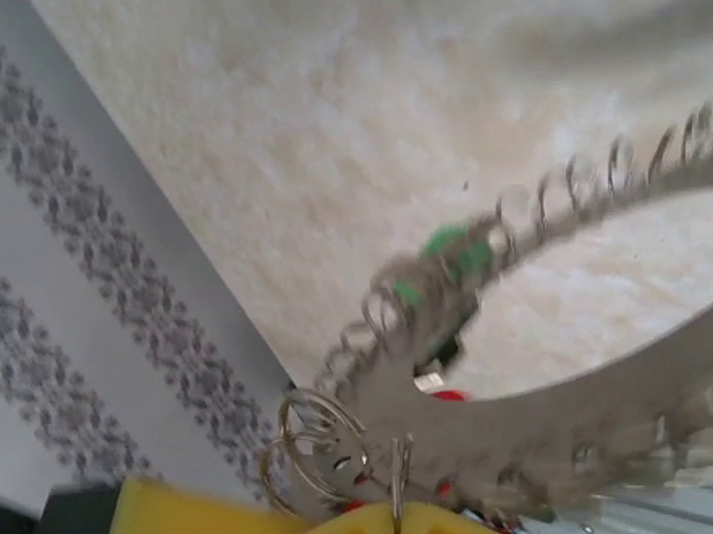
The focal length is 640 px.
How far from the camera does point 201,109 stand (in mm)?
503

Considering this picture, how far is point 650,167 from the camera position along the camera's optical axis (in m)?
0.238

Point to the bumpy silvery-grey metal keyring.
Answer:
(637, 345)

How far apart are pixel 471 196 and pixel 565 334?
88 millimetres

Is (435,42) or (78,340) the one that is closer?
(435,42)

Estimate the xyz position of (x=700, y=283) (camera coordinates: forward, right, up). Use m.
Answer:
(0.249, 0.140, -0.007)

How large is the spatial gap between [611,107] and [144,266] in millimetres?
601

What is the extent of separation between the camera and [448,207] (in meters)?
0.344

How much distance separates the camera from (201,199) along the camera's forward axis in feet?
2.021

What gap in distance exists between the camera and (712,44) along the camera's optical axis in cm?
19.7

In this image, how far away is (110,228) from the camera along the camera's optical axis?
0.720 metres

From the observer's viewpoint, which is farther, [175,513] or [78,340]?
[78,340]

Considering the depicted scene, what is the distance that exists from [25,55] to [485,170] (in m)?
0.594

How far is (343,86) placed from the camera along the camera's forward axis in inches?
13.87

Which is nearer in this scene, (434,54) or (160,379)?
(434,54)

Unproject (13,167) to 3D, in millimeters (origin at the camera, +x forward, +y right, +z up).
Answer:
(681, -354, 102)

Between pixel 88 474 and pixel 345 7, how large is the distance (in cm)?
57.6

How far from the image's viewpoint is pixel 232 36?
40.8 cm
